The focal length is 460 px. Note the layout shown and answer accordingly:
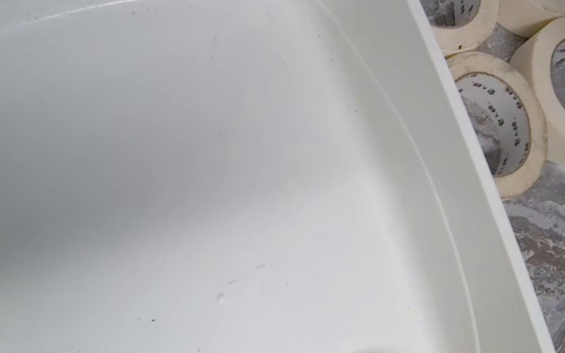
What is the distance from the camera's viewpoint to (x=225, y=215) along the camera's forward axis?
31.9 centimetres

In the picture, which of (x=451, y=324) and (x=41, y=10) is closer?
(x=451, y=324)

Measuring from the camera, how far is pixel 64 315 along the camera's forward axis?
0.924 feet

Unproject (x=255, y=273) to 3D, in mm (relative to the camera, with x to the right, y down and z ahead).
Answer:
(-18, 63, 311)

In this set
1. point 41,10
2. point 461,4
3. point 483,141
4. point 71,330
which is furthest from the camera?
point 461,4

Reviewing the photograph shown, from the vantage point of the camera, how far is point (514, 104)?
1.202 feet

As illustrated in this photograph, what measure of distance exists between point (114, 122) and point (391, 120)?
0.629 feet

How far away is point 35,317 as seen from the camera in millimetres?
279

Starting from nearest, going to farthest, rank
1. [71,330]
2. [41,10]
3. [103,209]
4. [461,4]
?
[71,330] → [103,209] → [41,10] → [461,4]

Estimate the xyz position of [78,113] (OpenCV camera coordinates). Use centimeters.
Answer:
(-13.3, -3.6, 32.1)

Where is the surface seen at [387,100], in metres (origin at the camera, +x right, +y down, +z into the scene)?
(0.077, -0.050, 0.337)

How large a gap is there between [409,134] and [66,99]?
0.231 meters

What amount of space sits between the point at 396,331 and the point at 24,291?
0.801ft

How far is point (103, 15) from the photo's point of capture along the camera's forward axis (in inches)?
13.55

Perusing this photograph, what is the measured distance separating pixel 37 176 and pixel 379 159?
0.233 metres

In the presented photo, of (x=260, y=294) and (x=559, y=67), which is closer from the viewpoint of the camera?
(x=260, y=294)

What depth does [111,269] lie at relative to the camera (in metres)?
0.295

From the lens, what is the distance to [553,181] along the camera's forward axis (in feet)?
1.264

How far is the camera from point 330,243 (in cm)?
32.7

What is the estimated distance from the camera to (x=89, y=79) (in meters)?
0.330

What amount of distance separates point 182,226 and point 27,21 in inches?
6.33

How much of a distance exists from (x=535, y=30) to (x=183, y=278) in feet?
1.172

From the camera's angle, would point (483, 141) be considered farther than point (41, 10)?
Yes
